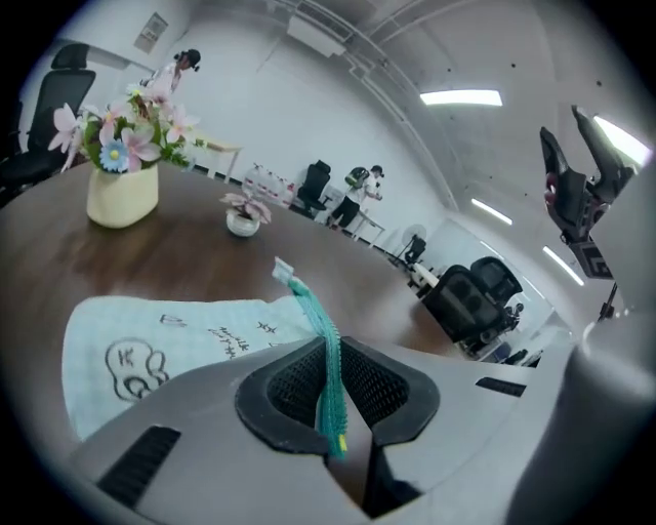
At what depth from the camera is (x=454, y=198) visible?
405.4cm

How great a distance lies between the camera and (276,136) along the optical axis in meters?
2.306

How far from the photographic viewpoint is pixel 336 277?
0.366m

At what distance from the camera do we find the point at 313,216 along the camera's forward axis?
331.1 cm

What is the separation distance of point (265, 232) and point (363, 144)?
12.002ft

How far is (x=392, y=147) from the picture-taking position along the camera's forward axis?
3045mm

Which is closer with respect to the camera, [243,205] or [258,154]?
[243,205]

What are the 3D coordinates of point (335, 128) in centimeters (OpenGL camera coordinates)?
(2.9, 268.4, -251.1)

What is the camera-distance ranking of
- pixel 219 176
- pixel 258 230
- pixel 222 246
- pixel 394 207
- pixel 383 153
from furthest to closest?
pixel 394 207
pixel 383 153
pixel 219 176
pixel 258 230
pixel 222 246

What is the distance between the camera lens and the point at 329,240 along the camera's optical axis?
0.538 meters

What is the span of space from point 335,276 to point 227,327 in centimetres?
26.6

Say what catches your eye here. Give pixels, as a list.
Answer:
- pale blue pencil pouch (155,344)

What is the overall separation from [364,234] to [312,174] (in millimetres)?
2257

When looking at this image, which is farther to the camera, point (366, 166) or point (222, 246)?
point (366, 166)

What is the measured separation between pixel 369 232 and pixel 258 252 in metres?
4.317

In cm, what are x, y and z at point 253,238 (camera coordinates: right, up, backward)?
(-16.3, 5.1, -29.1)

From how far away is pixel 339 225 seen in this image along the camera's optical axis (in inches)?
126.60

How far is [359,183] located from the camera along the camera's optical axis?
8.352ft
